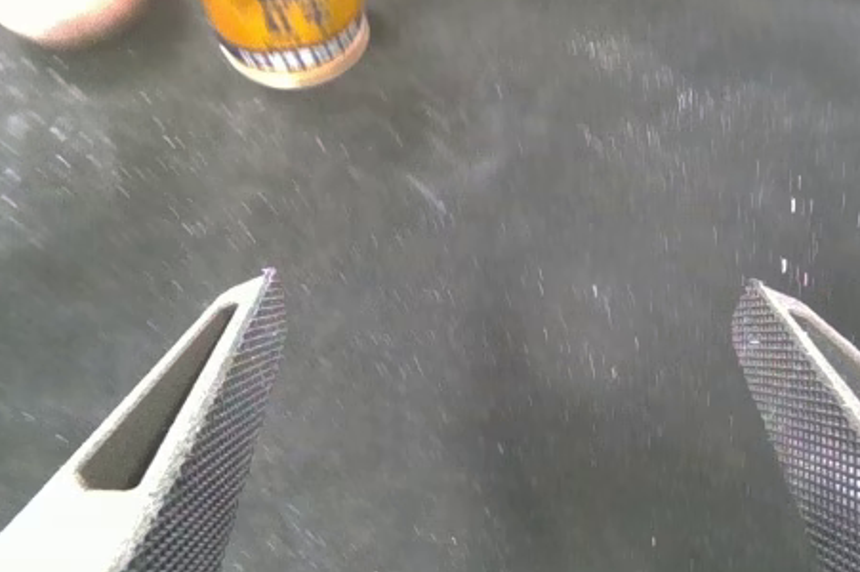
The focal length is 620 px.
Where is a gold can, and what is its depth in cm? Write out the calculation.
Pixel: (281, 21)
Edge pixels: (216, 34), (368, 34)
Apparent size = 368 - 216 = 152 px
Physical size ~ 6.1 cm
Distance from the camera = focal length * physical size / apparent size = 620 * 6.1 / 152 = 24.9 cm
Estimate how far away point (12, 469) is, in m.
0.191
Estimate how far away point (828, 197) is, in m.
0.239
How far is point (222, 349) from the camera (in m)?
0.103
